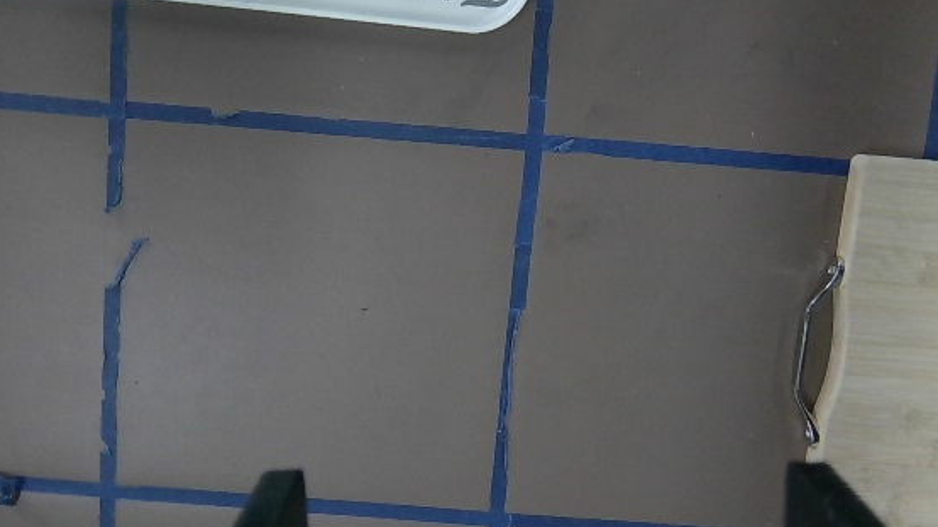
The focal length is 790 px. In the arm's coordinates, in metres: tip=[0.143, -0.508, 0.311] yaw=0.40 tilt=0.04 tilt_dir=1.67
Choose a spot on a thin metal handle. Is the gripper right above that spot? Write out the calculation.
Thin metal handle: pixel (835, 275)
Going straight down, the gripper lands at: (498, 257)
Error right in the picture ≈ 0.200 m
Error up in the picture ≈ -0.013 m
Picture right, in the arm's axes = (cos(yaw), sin(yaw)) = (cos(0.40), sin(0.40)) = (0.921, 0.389)
Picture up, in the arm's axes = (-sin(yaw), cos(yaw)) = (-0.389, 0.921)
Move = error right × picture right + error up × picture up = 0.200 × (0.921, 0.389) + (-0.013) × (-0.389, 0.921) = (0.189, 0.066) m
Goal = tip + move = (0.143, -0.508) + (0.189, 0.066) = (0.332, -0.442) m
Distance to move = √(0.189² + 0.066²) = 0.200 m
Lined up (within 0.02 m)? 0.200 ≥ 0.02, so no
